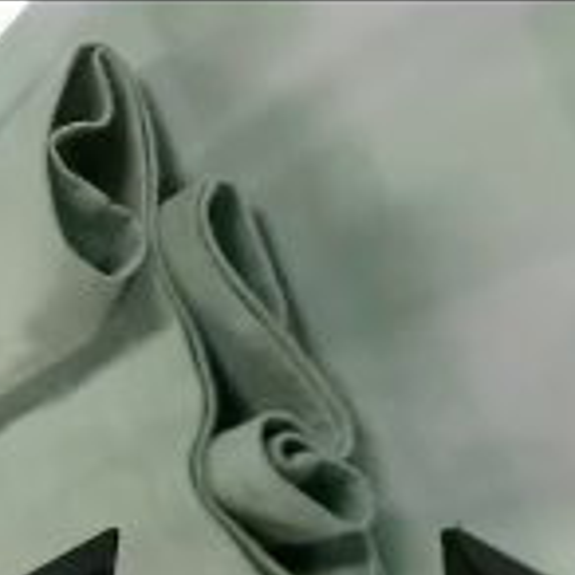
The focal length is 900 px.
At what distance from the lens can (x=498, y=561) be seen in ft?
0.56

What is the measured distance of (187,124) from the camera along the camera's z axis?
0.709ft

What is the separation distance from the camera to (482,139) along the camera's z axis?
0.564ft

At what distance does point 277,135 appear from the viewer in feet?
0.66

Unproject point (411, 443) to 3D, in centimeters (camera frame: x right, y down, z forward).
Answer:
(2.7, 3.4, 19.4)

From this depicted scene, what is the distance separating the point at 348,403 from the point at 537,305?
5.1 cm

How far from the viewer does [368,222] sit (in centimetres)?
19.0

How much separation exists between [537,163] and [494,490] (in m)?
0.07

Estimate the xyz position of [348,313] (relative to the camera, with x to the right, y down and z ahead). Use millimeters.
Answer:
(13, 6, 197)

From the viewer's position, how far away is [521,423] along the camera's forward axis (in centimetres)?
17.8

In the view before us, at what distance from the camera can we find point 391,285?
18.9cm

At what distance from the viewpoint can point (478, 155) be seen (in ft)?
0.57

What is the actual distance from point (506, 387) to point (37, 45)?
0.15 metres

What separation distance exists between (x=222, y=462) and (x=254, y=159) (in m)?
0.07

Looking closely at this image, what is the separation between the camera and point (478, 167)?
0.568 feet

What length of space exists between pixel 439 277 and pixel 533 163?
29 mm

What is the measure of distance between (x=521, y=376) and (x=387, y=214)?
0.04m

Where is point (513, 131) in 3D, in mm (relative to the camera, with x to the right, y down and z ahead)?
(41, -28, 168)
